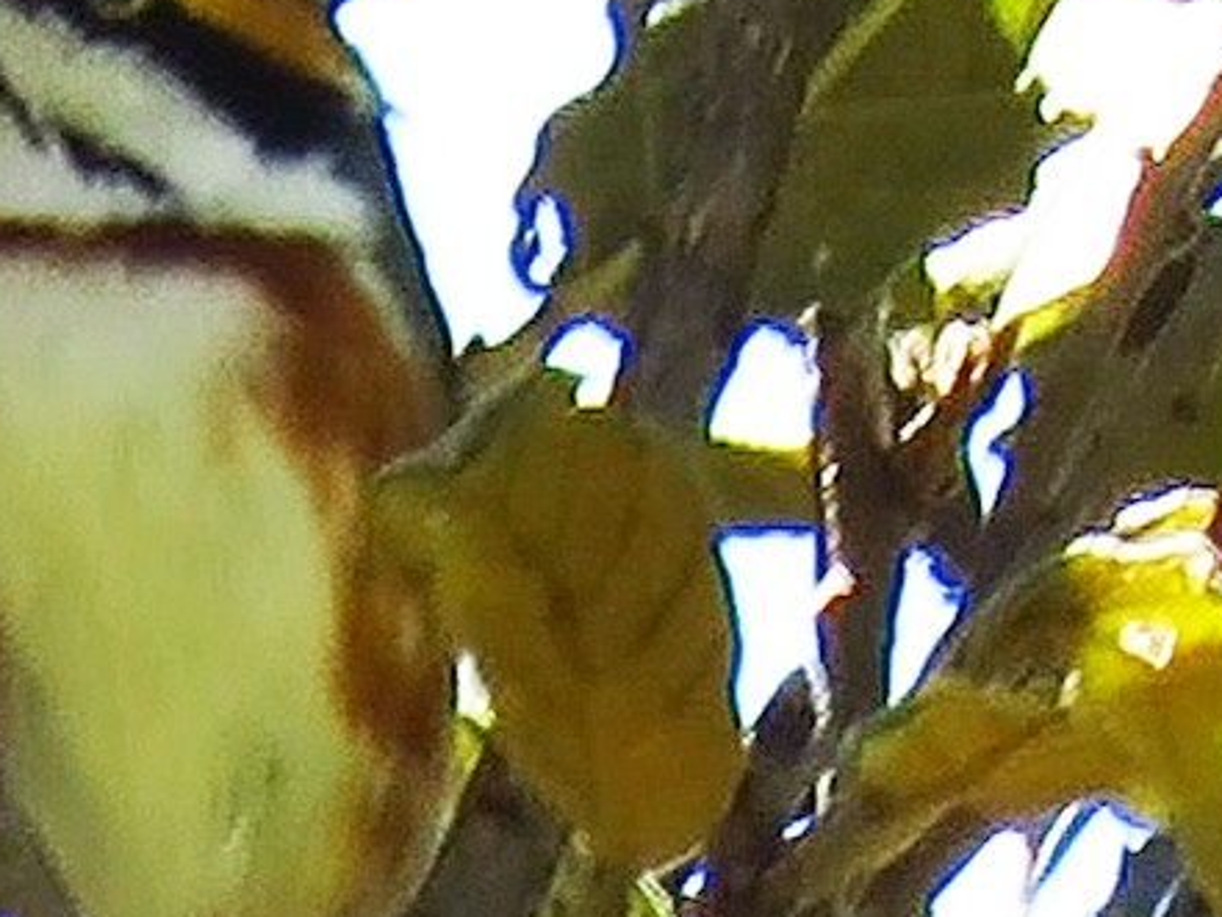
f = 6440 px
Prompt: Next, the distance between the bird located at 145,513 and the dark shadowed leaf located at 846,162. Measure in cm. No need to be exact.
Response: 11 cm

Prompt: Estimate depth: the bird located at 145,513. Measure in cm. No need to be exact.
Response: 61 cm

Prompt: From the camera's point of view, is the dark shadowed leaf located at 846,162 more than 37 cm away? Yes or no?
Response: yes

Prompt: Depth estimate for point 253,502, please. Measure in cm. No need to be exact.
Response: 61 cm

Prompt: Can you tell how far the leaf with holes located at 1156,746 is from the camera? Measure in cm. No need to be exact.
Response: 45 cm

